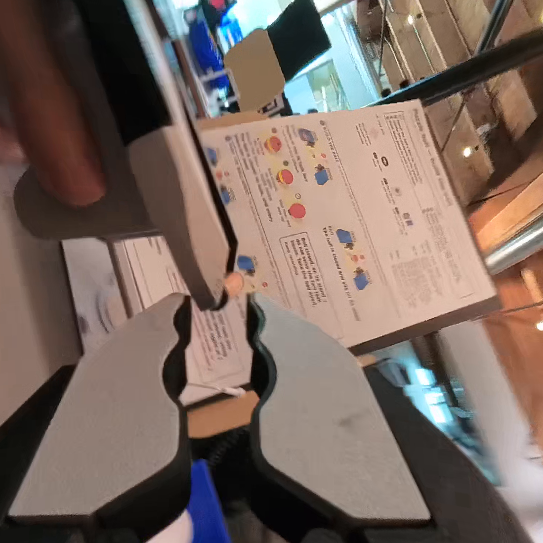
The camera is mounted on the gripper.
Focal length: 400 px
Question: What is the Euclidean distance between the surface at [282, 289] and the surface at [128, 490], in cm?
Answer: Around 38.7 cm.

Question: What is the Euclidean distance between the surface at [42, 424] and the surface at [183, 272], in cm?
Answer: Around 6.2 cm.

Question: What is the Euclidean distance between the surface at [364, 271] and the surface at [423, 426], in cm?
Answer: Around 41.2 cm.

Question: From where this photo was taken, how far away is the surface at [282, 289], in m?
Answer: Around 0.445 m.

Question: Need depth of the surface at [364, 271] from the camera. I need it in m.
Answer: Around 0.485 m.

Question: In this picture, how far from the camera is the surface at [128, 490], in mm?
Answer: Around 60 mm.

